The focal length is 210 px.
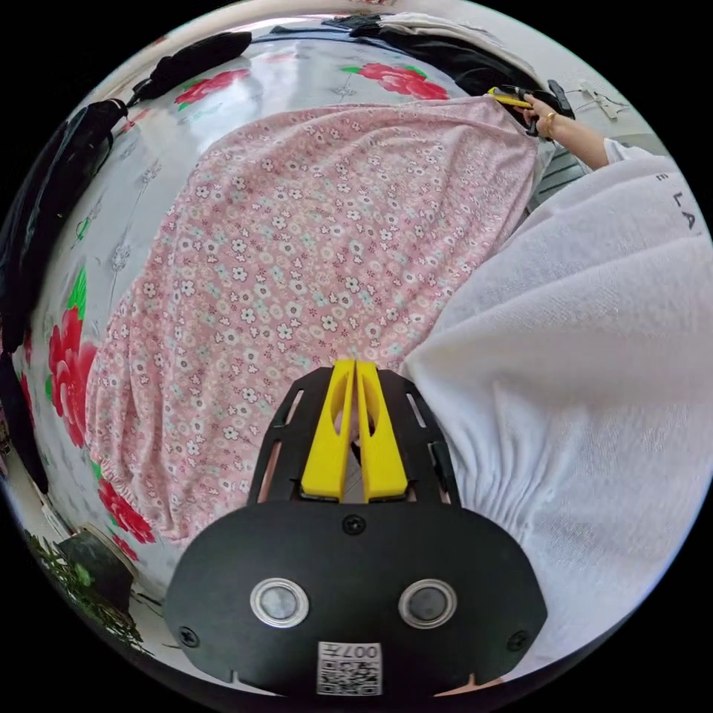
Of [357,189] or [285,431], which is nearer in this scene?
[285,431]

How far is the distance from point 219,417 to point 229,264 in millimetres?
122

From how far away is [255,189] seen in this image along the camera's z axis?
0.414 feet

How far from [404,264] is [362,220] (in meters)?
0.053

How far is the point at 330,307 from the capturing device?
0.158 metres

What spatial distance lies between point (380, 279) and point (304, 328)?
0.242 ft

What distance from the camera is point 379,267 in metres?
0.162

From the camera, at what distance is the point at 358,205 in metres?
0.150

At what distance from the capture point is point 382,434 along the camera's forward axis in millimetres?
78

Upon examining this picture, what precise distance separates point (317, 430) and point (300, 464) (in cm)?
1.6

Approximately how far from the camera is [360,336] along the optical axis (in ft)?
0.546

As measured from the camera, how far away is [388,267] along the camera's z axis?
0.164 meters

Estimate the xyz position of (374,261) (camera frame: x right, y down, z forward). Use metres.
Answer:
(0.013, -0.083, 0.161)

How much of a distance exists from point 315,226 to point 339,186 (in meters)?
0.049

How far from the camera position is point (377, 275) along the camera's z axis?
0.163 metres

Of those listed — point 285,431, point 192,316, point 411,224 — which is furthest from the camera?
point 411,224

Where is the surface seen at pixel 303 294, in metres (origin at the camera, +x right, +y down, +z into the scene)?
(-0.042, -0.052, 0.151)

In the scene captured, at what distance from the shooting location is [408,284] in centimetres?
16.9

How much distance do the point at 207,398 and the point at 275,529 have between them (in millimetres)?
141

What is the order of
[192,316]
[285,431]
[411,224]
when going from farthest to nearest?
[411,224]
[192,316]
[285,431]

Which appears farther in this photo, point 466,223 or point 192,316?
point 466,223

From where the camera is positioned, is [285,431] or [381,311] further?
[381,311]

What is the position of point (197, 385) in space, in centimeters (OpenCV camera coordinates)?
(-12.9, 1.9, 13.7)
